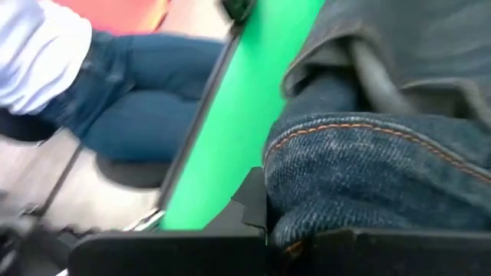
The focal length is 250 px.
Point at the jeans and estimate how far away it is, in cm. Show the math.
Pixel: (126, 106)
Endpoints: (100, 153), (151, 35)
Size in pixels = √((151 − 100)² + (153 − 35)²) = 129 px
Actual size ≈ 27.9 cm
Distance = focal length × actual size / size in pixels = 250 × 27.9 / 129 = 54.1 cm
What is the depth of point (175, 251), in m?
0.035
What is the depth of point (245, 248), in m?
0.035
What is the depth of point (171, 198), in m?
0.307
